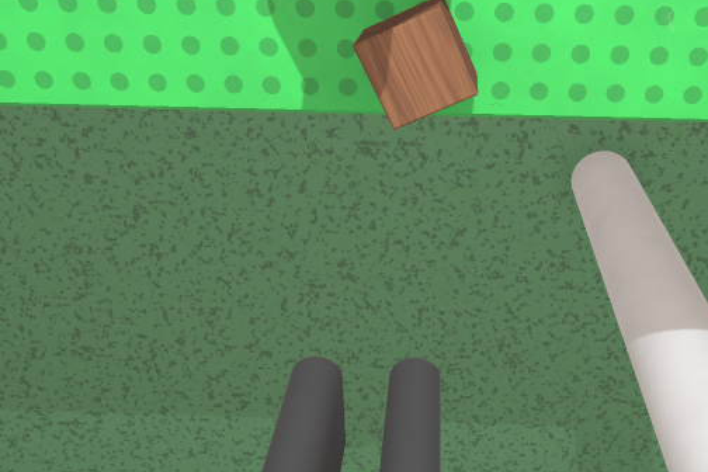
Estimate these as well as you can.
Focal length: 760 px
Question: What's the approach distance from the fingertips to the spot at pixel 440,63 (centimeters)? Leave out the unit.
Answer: 19.3

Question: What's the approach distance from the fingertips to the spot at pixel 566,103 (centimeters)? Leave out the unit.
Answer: 22.7

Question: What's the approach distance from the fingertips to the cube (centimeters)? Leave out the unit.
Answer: 19.3

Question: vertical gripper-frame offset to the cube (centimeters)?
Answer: up by 0.6

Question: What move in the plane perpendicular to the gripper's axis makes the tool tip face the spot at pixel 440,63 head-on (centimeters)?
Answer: right by 1.1 and up by 0.6

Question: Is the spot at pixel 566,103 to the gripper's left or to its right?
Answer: right

